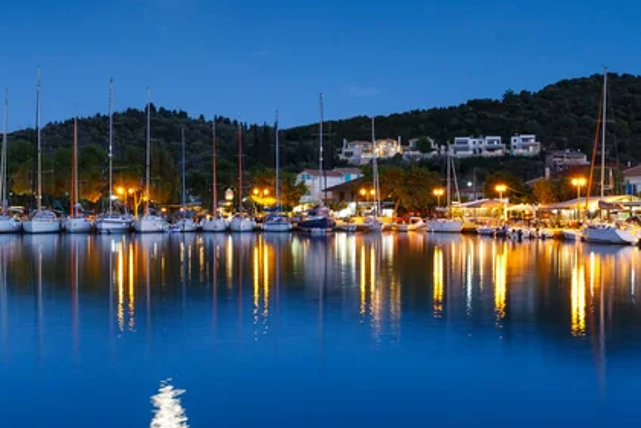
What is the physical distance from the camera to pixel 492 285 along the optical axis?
26.9 meters

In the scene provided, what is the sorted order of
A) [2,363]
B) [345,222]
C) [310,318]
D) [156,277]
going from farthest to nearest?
[345,222] > [156,277] > [310,318] > [2,363]

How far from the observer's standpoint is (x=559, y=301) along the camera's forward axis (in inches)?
881

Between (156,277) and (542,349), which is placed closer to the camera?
(542,349)

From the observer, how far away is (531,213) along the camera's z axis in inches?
2963

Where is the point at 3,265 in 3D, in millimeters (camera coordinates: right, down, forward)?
(-12343, 2000, 35717)

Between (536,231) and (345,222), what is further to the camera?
(345,222)

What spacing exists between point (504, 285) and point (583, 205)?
36.6 meters

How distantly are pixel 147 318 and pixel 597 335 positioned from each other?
9.34m

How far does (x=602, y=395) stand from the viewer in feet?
39.5

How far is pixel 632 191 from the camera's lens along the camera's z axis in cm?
7730

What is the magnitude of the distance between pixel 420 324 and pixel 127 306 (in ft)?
24.2

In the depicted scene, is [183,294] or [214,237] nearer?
[183,294]

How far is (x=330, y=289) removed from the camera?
25711mm

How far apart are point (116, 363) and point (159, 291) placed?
1103cm

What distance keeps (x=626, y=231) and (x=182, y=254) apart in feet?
76.8

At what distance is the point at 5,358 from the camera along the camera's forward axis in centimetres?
1499

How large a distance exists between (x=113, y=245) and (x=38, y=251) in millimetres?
7009

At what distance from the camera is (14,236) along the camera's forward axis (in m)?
65.6

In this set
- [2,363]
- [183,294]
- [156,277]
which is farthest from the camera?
[156,277]

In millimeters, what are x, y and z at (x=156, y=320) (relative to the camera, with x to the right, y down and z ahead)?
(-3488, 2259, 19369)

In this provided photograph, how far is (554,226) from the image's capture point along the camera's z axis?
63.2m

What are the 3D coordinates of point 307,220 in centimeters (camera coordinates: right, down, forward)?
(-103, 56, 7293)
